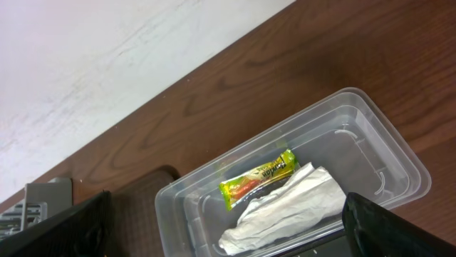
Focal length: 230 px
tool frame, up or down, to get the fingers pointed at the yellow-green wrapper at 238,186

Down.

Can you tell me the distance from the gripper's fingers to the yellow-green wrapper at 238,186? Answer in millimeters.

Roughly 279 mm.

